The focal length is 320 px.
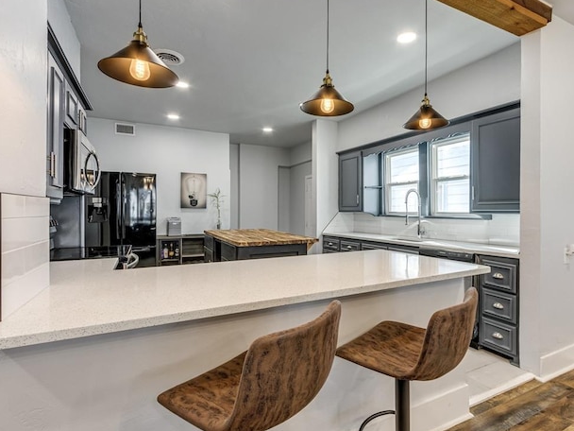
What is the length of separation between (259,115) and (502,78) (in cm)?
332

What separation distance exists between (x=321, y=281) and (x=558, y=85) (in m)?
2.59

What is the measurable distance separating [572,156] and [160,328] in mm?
3264

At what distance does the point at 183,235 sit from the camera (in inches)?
229

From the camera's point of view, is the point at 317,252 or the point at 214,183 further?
the point at 214,183

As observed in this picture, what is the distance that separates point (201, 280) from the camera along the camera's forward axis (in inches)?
57.2

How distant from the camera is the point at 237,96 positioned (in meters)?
4.37

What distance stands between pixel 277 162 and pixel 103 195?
3.90m

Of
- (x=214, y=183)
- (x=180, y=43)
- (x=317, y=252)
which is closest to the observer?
(x=180, y=43)

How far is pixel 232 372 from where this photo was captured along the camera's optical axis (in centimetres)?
112

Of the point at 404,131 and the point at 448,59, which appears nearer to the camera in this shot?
the point at 448,59

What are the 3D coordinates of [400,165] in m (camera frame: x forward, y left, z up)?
(4.63, -1.64, 0.71)

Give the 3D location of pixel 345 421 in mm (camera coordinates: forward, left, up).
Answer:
(1621, -291, -1035)

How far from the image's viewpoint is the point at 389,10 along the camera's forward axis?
248cm

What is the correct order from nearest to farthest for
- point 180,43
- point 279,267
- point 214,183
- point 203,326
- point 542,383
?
point 203,326 < point 279,267 < point 542,383 < point 180,43 < point 214,183

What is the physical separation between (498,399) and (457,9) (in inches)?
109

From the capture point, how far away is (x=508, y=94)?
3059 mm

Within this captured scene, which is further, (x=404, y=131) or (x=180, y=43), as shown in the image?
(x=404, y=131)

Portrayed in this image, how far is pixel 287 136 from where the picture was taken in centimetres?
663

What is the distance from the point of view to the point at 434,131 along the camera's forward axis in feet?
12.3

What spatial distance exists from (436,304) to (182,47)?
305 cm

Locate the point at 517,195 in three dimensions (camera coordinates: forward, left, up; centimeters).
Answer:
(282, -202, 18)

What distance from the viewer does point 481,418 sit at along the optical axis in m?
1.98
